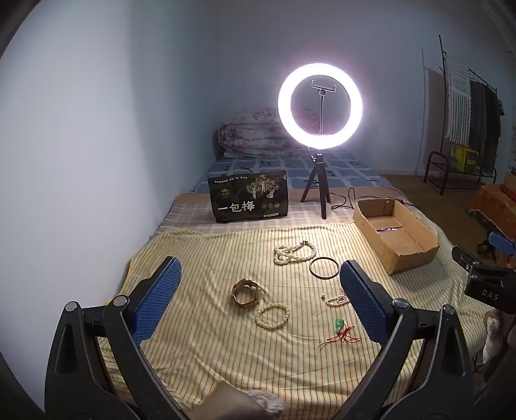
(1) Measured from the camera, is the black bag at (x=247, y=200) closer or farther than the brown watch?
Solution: farther
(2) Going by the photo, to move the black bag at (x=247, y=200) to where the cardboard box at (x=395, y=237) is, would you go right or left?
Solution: right
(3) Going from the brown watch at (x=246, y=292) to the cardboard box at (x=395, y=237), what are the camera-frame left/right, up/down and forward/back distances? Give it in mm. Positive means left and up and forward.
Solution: [-425, 84, 93]
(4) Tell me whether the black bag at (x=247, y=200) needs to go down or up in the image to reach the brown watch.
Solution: down
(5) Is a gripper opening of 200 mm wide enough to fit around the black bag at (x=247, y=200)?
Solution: yes
